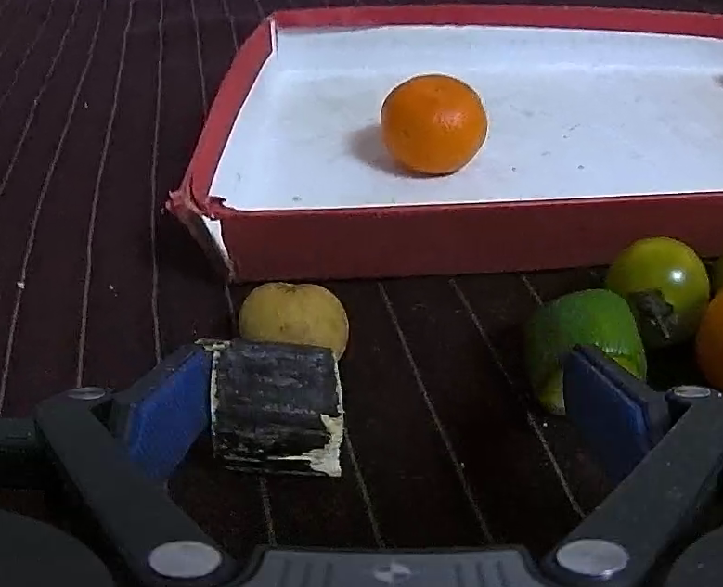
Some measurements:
**Question:** I'd like the distance from the camera to point (647, 238). [cm] Roughly is fine. Leave out the unit.
**Answer:** 20

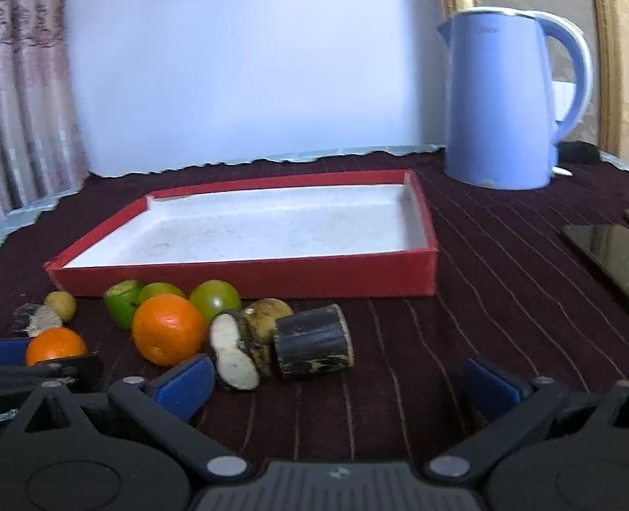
**Question:** I'd like the distance from the camera to point (510, 226). [cm] Roughly is fine. Leave out the unit.
**Answer:** 32

